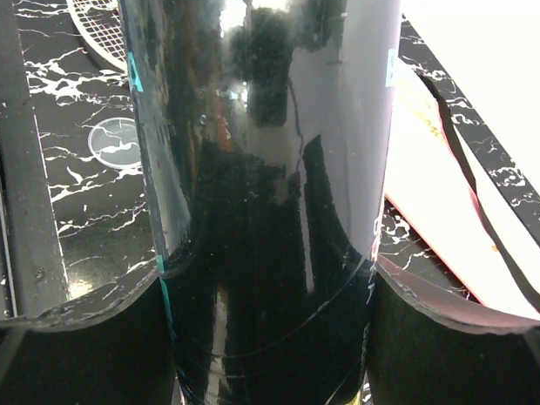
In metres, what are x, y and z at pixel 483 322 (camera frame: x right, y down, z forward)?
(0.041, 0.023, 0.063)

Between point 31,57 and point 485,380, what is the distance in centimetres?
50.5

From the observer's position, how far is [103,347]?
73 mm

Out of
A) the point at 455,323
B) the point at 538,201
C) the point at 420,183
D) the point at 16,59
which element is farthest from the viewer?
the point at 538,201

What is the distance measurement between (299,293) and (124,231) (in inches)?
11.63

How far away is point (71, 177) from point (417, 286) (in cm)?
35.2

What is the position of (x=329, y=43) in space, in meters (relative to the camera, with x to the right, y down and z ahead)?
(0.011, -0.030, 0.063)

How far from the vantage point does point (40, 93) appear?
38.0 centimetres

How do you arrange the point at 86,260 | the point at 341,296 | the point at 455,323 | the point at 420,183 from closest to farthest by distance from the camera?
the point at 455,323 < the point at 341,296 < the point at 86,260 < the point at 420,183

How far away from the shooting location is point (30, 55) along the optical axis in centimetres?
39.9

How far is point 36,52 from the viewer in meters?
0.40

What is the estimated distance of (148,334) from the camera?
0.10m

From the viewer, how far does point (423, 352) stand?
0.253 feet

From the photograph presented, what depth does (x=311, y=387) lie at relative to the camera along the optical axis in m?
0.09

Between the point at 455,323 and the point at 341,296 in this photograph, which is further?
the point at 341,296

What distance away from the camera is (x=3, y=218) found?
31.2cm

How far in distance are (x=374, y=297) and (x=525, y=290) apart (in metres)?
0.45

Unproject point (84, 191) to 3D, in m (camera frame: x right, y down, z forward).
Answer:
(-0.185, -0.011, 0.343)

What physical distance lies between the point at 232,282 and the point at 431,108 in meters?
0.58

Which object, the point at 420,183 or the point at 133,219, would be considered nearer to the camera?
the point at 133,219

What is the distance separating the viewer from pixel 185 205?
0.07 meters

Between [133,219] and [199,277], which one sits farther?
[133,219]

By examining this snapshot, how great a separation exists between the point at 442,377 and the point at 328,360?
0.03 meters
